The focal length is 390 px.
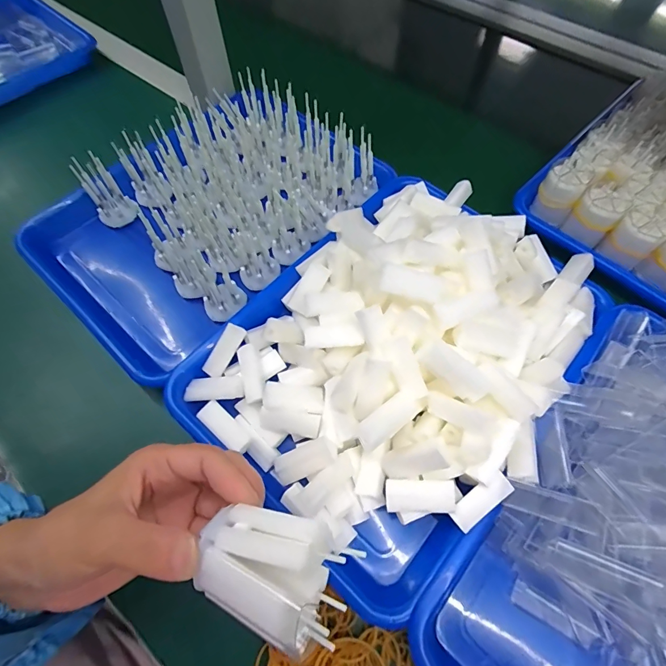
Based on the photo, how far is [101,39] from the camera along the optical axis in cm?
61.6

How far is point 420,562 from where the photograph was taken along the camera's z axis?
0.279m

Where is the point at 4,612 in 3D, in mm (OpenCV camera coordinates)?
(-187, 159, 224)

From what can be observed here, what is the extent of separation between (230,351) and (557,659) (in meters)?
0.319

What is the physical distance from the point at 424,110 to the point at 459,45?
0.242 m

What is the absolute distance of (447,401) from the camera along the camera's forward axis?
27.1cm

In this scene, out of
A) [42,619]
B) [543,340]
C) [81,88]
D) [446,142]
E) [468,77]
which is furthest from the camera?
[446,142]

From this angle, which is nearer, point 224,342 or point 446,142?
point 224,342

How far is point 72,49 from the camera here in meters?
0.586

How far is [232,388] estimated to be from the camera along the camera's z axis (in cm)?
31.4

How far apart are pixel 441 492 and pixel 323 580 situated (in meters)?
0.107

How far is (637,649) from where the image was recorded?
0.814 ft

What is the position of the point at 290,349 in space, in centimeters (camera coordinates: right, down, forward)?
(-3.6, 1.4, 33.1)

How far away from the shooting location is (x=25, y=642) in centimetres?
22.2

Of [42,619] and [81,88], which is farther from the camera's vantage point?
[81,88]

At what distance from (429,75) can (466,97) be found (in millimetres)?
144

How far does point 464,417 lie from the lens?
0.264 m

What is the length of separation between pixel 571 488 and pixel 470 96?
1381 mm

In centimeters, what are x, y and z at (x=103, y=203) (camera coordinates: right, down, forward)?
(-24.2, -13.7, 41.6)

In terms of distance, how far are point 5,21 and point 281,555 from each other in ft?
2.873

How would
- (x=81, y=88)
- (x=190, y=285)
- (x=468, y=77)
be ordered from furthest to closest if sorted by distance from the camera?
(x=468, y=77), (x=81, y=88), (x=190, y=285)

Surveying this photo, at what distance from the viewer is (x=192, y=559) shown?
17.7 centimetres

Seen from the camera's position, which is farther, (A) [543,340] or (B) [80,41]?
(B) [80,41]
